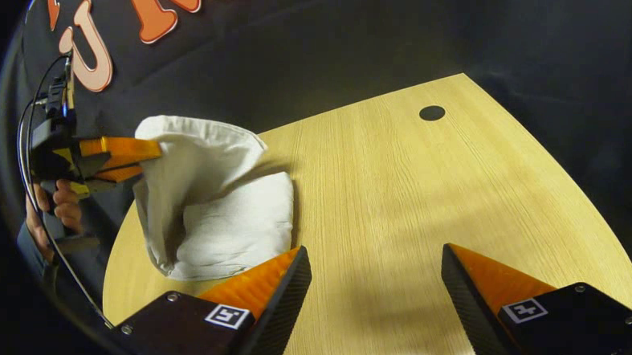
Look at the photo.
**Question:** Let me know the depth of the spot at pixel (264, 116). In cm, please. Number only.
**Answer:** 61.7

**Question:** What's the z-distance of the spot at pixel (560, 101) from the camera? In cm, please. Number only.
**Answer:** 34.6

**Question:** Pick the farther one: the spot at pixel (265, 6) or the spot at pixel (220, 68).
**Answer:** spot at pixel (220, 68)

